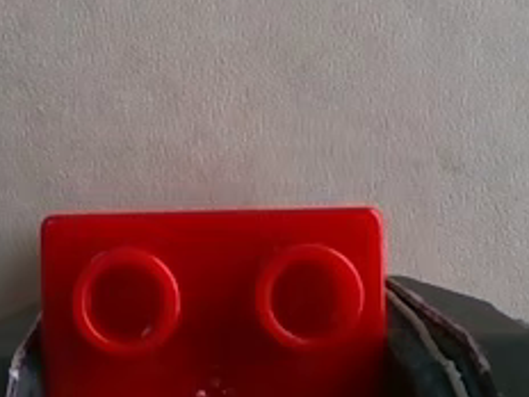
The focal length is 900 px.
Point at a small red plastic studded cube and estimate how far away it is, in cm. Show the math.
Position in the image: (208, 375)
Edge pixels: (47, 386), (380, 378)
Size in pixels = √((380 − 47)² + (386 − 378)²) = 333 px
Actual size ≈ 3.0 cm
Distance from the camera = focal length × actual size / size in pixels = 900 × 3.0 / 333 = 8.1 cm
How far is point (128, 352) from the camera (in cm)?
8.0
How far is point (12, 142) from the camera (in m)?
0.11
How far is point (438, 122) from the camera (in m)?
0.12
